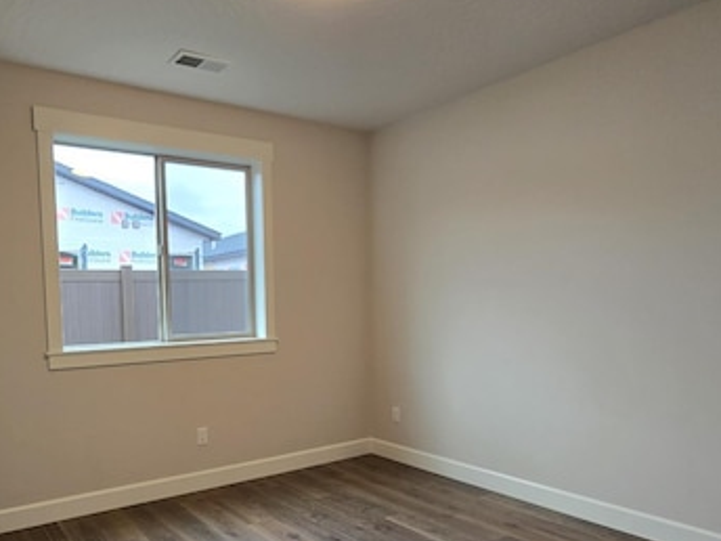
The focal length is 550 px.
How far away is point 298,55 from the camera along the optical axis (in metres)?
3.24

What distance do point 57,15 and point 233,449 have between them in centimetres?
281

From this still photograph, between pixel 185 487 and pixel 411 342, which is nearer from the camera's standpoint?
pixel 185 487

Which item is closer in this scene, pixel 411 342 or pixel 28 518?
pixel 28 518

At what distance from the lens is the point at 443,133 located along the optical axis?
4.22 metres

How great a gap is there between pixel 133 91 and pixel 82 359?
1713 millimetres

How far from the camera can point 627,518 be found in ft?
10.4

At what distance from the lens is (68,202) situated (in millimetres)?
3249

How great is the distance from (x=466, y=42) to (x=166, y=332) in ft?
8.21

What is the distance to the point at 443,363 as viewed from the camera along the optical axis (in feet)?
13.6

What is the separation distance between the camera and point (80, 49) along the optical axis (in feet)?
9.50

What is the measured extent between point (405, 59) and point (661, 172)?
1465 mm

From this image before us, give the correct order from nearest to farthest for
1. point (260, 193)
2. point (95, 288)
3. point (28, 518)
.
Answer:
point (28, 518), point (95, 288), point (260, 193)

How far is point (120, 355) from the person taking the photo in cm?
323

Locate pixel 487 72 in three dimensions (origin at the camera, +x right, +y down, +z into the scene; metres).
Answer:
(0.71, -1.17, 3.72)

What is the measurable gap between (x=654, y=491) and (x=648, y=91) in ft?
6.80

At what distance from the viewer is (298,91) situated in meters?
3.76

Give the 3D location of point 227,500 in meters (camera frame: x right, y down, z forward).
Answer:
(-0.88, 1.51, 3.37)

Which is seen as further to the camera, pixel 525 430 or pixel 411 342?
pixel 411 342

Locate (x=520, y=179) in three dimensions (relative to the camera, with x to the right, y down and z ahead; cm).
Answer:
(95, -53, 377)

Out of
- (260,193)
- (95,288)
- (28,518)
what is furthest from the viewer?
(260,193)

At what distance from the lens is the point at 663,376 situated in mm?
3126

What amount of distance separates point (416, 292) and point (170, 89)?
7.41 ft
